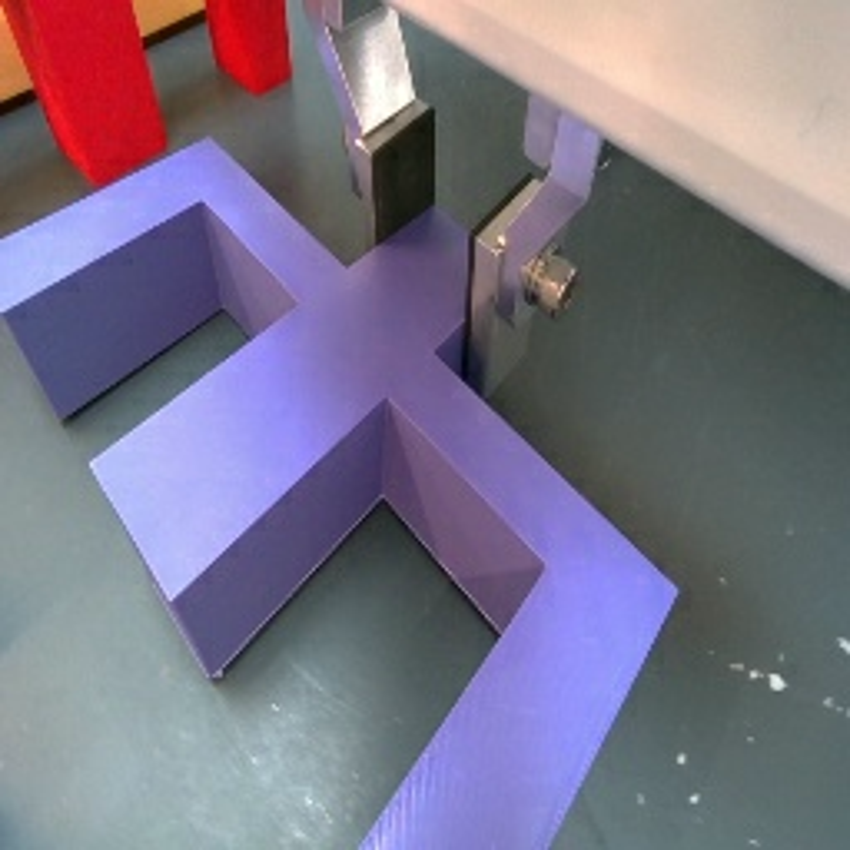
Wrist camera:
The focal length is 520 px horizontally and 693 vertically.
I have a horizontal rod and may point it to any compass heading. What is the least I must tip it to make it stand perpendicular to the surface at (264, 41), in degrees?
0

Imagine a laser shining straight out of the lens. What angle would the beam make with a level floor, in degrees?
53

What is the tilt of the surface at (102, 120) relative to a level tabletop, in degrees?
89

